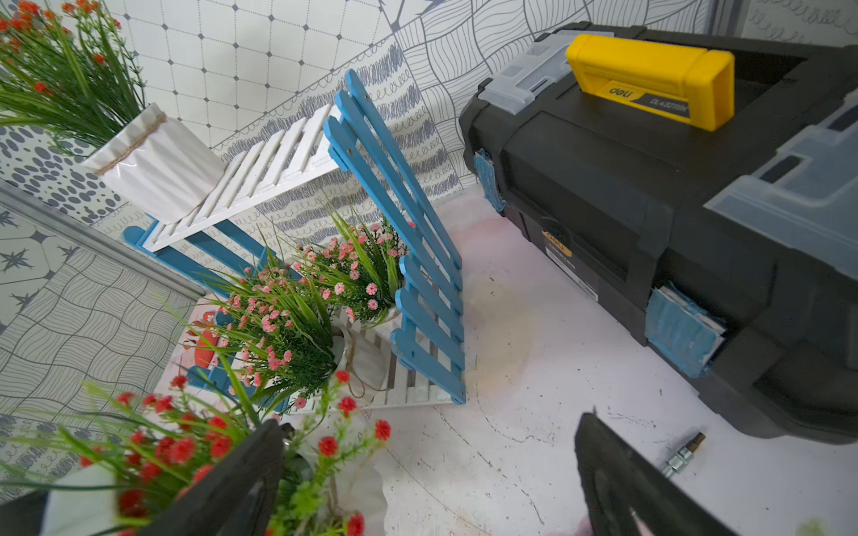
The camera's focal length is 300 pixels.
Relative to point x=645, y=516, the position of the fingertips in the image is higher.
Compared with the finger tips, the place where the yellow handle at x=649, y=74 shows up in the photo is higher.
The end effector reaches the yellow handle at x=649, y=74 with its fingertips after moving 6.3 in right, 4.1 in up and 7.4 in forward.
